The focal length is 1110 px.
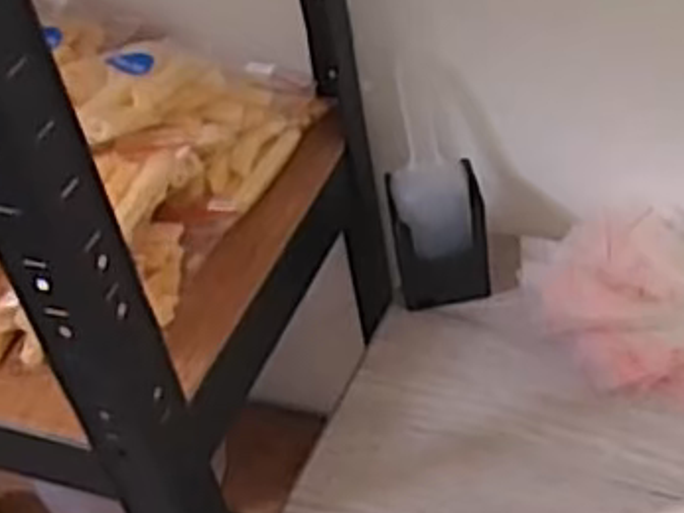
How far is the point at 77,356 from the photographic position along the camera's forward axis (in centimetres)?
54.5

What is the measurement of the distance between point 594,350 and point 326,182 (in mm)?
210

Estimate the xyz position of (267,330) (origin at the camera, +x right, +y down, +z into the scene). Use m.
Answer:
(-0.046, 0.047, 0.701)

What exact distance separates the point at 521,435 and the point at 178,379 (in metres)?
0.220

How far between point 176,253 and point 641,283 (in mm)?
291

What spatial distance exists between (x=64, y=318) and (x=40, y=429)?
0.117 m

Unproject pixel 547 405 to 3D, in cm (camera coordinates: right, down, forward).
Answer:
(13.2, 9.5, 70.1)

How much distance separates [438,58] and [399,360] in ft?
0.664

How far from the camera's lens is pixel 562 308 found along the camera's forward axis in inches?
27.72

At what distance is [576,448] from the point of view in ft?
2.208

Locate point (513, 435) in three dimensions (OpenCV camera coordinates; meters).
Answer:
(0.108, 0.112, 0.687)

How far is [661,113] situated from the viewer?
28.64 inches

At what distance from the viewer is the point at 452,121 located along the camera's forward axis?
0.760m

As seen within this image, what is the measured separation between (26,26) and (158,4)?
46.5 cm

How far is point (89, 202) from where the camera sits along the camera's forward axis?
50.5 centimetres

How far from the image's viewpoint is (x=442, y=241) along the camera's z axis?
2.497ft

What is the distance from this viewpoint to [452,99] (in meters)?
0.754

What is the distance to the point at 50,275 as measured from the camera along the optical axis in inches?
20.14
